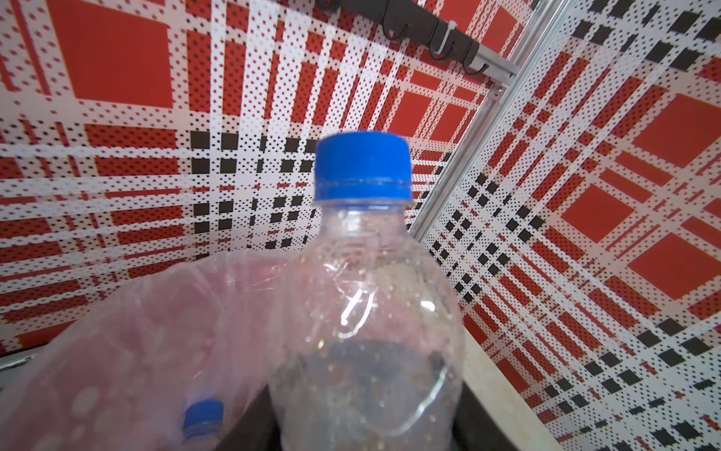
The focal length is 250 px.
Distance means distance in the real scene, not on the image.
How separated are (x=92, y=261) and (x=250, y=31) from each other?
0.320 meters

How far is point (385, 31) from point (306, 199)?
0.865ft

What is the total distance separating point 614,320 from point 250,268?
569 millimetres

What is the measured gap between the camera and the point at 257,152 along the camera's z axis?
13.19 inches

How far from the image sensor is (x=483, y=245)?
0.587m

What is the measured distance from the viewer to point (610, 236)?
1.362 feet

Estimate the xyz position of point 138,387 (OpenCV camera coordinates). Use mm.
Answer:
(-140, 95, 156)

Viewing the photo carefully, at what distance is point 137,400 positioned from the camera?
15.8cm

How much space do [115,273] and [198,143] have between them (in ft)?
0.699

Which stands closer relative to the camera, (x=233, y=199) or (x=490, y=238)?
(x=233, y=199)

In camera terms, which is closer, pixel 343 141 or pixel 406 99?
pixel 343 141

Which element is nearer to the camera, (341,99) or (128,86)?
(128,86)

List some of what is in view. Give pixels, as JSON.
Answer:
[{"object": "blue cap", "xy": [364, 168]}]

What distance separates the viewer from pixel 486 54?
38.5 cm

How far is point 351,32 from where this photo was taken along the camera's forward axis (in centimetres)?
29.4

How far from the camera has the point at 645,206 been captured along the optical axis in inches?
14.99

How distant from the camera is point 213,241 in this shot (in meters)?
0.395

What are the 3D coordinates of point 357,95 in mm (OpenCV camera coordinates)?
(-10, -168, 356)
